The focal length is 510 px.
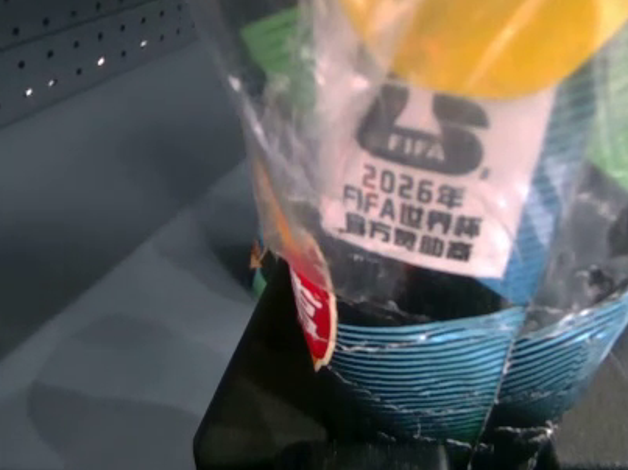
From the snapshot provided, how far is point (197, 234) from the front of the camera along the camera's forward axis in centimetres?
36.4

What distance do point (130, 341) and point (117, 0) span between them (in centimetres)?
29.8

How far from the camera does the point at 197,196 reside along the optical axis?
0.393 meters

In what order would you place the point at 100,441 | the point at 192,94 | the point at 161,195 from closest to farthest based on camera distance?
the point at 100,441 → the point at 161,195 → the point at 192,94

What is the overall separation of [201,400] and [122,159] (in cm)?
21.0

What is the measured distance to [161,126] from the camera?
444mm

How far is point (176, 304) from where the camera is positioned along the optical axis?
0.317 meters

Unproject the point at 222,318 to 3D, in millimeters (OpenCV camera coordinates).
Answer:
(-55, 51, 318)

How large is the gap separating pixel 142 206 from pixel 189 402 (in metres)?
0.155

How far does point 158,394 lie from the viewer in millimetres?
274

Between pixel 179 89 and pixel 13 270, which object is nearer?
pixel 13 270

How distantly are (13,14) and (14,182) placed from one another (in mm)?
114

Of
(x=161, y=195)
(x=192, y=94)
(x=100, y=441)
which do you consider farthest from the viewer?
(x=192, y=94)

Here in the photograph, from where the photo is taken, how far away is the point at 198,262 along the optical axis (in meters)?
0.346

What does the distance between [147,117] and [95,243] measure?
153 millimetres

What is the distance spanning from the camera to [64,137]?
0.401 meters

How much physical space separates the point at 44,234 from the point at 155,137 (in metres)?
0.132

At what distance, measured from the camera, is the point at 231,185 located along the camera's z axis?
412 millimetres

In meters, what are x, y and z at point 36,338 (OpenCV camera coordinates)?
(-0.144, 0.054, 0.281)

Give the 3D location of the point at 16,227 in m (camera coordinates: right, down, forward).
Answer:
(-0.182, -0.004, 0.329)

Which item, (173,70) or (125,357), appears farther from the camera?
(173,70)

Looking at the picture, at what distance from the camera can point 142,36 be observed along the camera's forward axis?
0.481 m

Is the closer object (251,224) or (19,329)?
(19,329)
